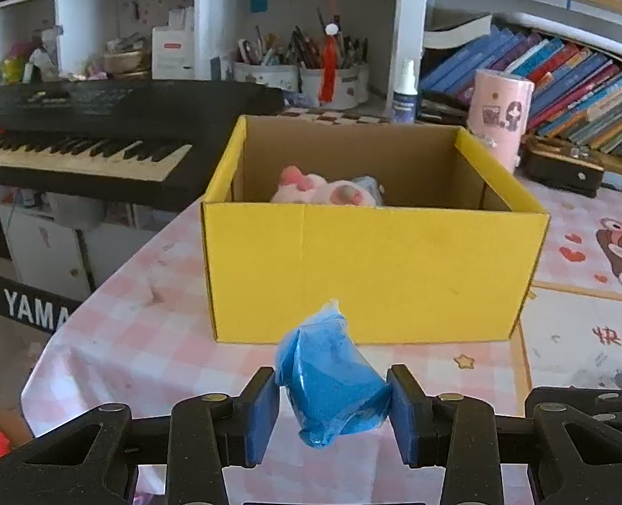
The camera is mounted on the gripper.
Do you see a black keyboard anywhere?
Yes
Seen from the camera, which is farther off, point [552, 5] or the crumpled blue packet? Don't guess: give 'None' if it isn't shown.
Point [552, 5]
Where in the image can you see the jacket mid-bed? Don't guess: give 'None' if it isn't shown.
None
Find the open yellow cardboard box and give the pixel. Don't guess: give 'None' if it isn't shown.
[372, 264]
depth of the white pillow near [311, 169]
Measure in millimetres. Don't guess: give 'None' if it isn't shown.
None
